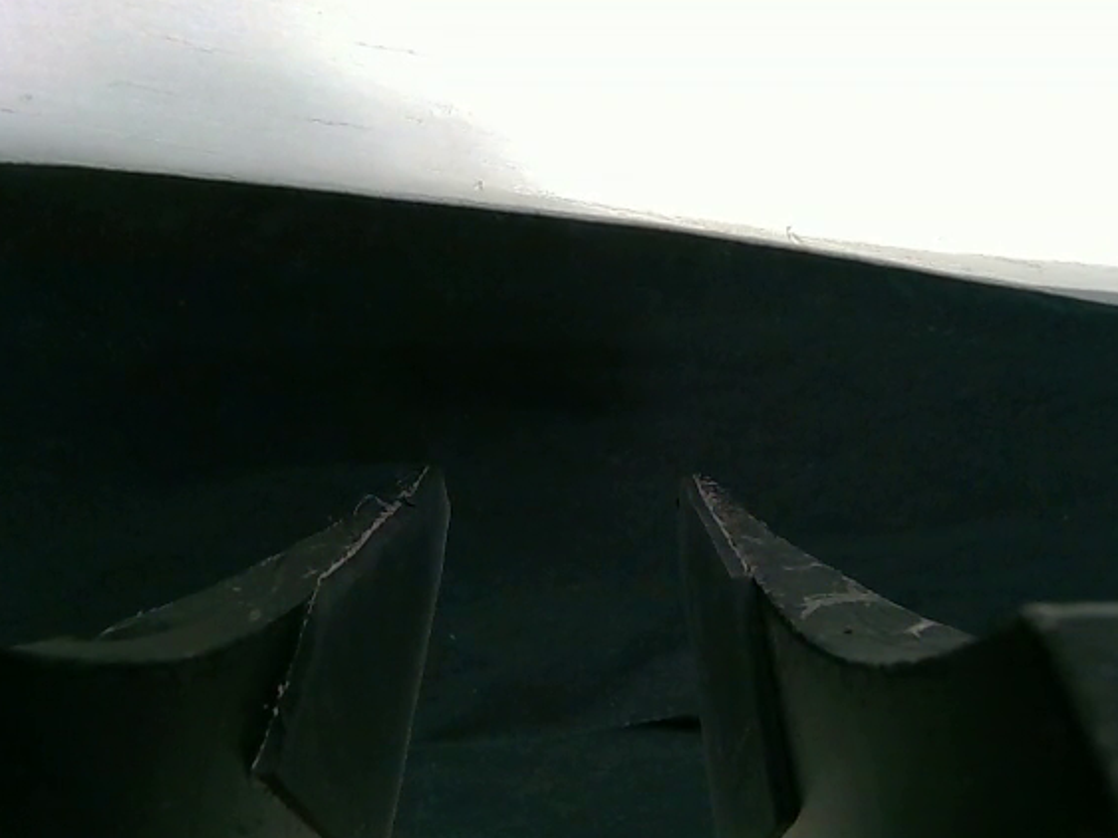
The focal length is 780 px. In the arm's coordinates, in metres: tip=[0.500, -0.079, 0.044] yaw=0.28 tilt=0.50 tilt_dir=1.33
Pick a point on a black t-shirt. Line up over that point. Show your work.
Black t-shirt: at (602, 318)
Spot straight below the gripper: (539, 444)
Error right in the picture ≈ 0.013 m
Error up in the picture ≈ 0.027 m
Picture right, in the arm's axes = (cos(yaw), sin(yaw)) = (cos(0.28), sin(0.28)) = (0.961, 0.276)
Picture up, in the arm's axes = (-sin(yaw), cos(yaw)) = (-0.276, 0.961)
Move = error right · picture right + error up · picture up = 0.013 · (0.961, 0.276) + 0.027 · (-0.276, 0.961) = (0.005, 0.030) m
New position = tip + move = (0.500, -0.079) + (0.005, 0.030) = (0.505, -0.049) m
Distance to move = √(0.005² + 0.030²) = 0.030 m
Already lined up (within 0.02 m)? 0.030 ≥ 0.02, so no
